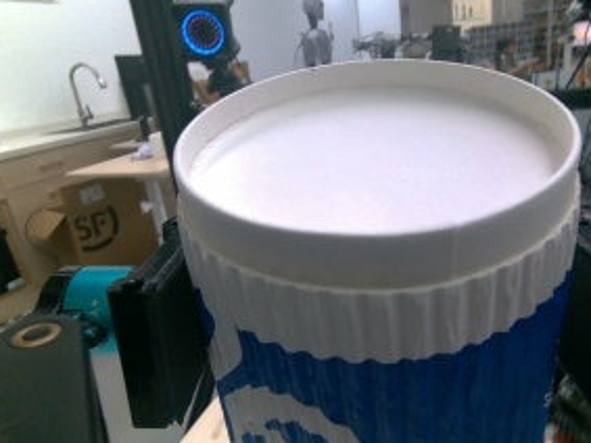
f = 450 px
(1) Quick one: depth of the surface at (143, 138)? Report lengths in feet. Just the number.
Solution: 9.6
(2) What distance is the surface at (63, 38) from the camera at? Report lengths in feet. Just the number.
Solution: 10.3
(3) Of the surface at (138, 247) and the surface at (282, 15), is the latter farther from the camera?
Solution: yes
(4) depth from camera for the surface at (69, 249)
Report lengths in feet. Just the number.
Solution: 8.1
(5) Camera-to-surface at (120, 76) range? Report lengths in feet. Just the number.
Solution: 11.2
(6) Depth estimate for the surface at (101, 70), please. Report lengths in feet. Just the number.
Solution: 11.0
(7) Could you work out the distance between the surface at (101, 70) and the surface at (138, 247)? Report lengths in feet. Just the number.
Solution: 4.9
